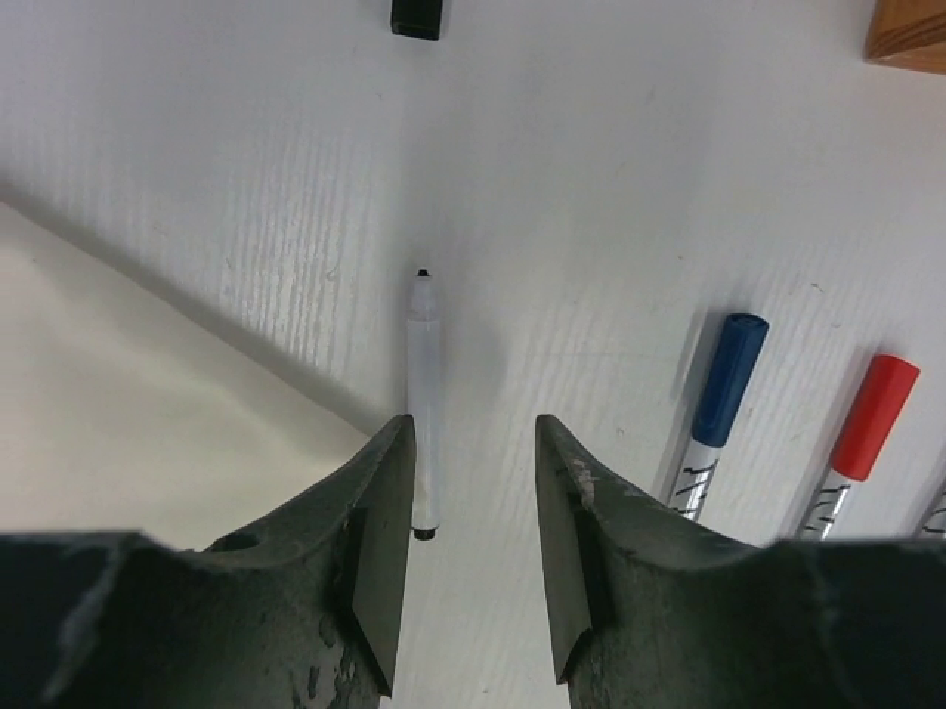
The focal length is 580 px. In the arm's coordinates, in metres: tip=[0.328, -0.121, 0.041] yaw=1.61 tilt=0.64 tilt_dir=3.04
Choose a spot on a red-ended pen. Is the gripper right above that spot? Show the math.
Red-ended pen: pixel (889, 383)
Going straight down, the gripper lands at: (464, 394)
Offset right in the image ≈ 0.134 m
Offset up in the image ≈ 0.001 m
Image right, in the arm's axes = (cos(yaw), sin(yaw)) = (cos(1.61), sin(1.61)) = (-0.039, 0.999)
Image up, in the arm's axes = (-sin(yaw), cos(yaw)) = (-0.999, -0.039)
Move = offset right × image right + offset up × image up = 0.134 × (-0.039, 0.999) + 0.001 × (-0.999, -0.039) = (-0.006, 0.134) m
Goal = tip + move = (0.328, -0.121) + (-0.006, 0.134) = (0.322, 0.013) m
Distance to move = √((-0.006)² + 0.134²) = 0.134 m
Lined up (within 0.02 m)? 0.134 ≥ 0.02, so no
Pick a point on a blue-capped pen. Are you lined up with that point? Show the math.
Blue-capped pen: pixel (744, 328)
Going straight down, the gripper lands at: (464, 394)
Offset right in the image ≈ 0.083 m
Offset up in the image ≈ 0.020 m
Image right, in the arm's axes = (cos(yaw), sin(yaw)) = (cos(1.61), sin(1.61)) = (-0.039, 0.999)
Image up, in the arm's axes = (-sin(yaw), cos(yaw)) = (-0.999, -0.039)
Move = offset right × image right + offset up × image up = 0.083 × (-0.039, 0.999) + 0.020 × (-0.999, -0.039) = (-0.023, 0.082) m
Goal = tip + move = (0.328, -0.121) + (-0.023, 0.082) = (0.305, -0.039) m
Distance to move = √((-0.023)² + 0.082²) = 0.085 m
Lined up (within 0.02 m)? 0.085 ≥ 0.02, so no
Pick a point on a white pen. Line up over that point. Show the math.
White pen: pixel (422, 313)
Going straight down, the gripper lands at: (464, 394)
Offset right in the image ≈ -0.012 m
Offset up in the image ≈ 0.025 m
Image right, in the arm's axes = (cos(yaw), sin(yaw)) = (cos(1.61), sin(1.61)) = (-0.039, 0.999)
Image up, in the arm's axes = (-sin(yaw), cos(yaw)) = (-0.999, -0.039)
Move = offset right × image right + offset up × image up = -0.012 × (-0.039, 0.999) + 0.025 × (-0.999, -0.039) = (-0.025, -0.013) m
Goal = tip + move = (0.328, -0.121) + (-0.025, -0.013) = (0.303, -0.134) m
Distance to move = √((-0.025)² + (-0.013)²) = 0.028 m
Lined up to begin with (within 0.02 m)? 0.028 ≥ 0.02, so no
